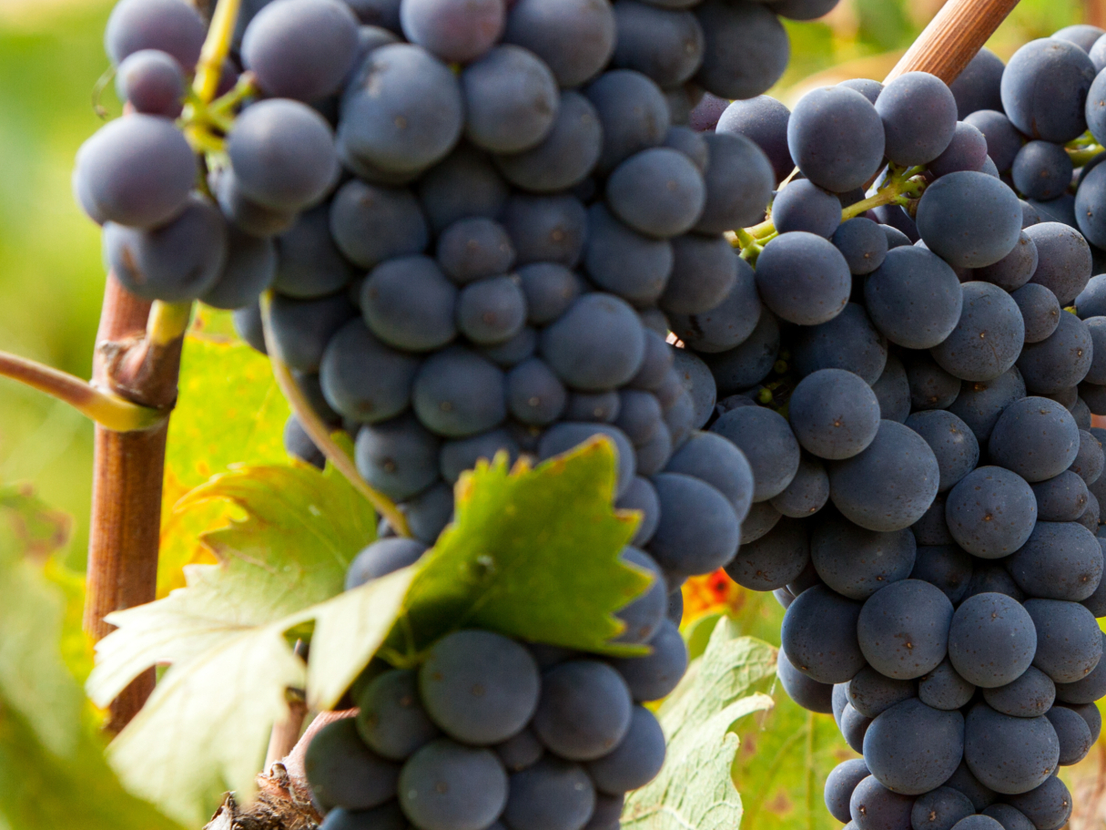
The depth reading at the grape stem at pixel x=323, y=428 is 32.2 cm.
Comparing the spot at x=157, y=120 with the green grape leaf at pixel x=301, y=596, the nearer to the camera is the spot at x=157, y=120.
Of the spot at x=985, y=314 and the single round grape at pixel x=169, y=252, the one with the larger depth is the spot at x=985, y=314.
